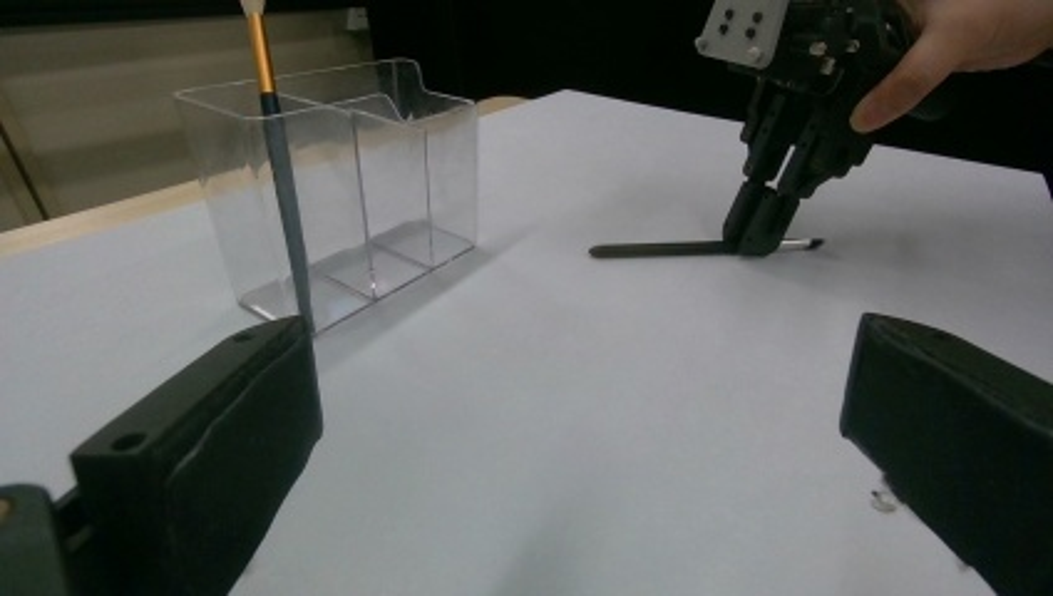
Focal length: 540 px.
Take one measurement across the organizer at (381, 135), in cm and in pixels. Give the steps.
Physical size ≈ 13.0 cm
Edge pixels: (211, 216), (474, 178)
Apparent size = √((474 - 211)² + (216 - 178)²) = 266 px
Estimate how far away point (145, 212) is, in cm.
40.5
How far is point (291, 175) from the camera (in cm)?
20.9
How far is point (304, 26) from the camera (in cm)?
158.9
